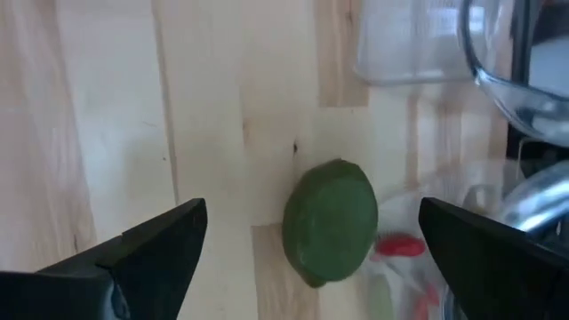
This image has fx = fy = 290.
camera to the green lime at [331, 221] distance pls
Roughly 6.3 in from the viewpoint.
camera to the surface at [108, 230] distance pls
Roughly 6.4 in from the viewpoint.
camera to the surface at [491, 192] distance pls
Roughly 10.0 in from the viewpoint.
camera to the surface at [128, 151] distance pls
Roughly 6.3 in from the viewpoint.
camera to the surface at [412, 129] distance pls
Roughly 8.6 in from the viewpoint.
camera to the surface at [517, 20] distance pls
Roughly 9.3 in from the viewpoint.
